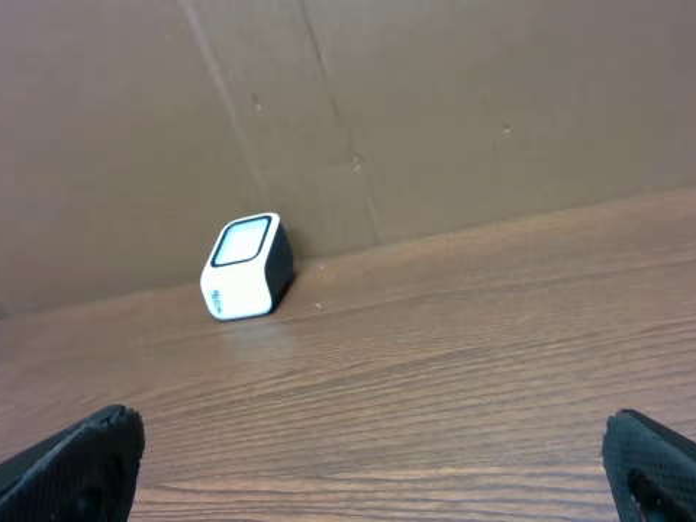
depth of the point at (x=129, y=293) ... 81.9 centimeters
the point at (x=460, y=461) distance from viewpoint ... 30.2 centimeters
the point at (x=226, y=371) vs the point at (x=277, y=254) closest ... The point at (x=226, y=371)
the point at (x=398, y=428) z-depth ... 34.7 centimeters
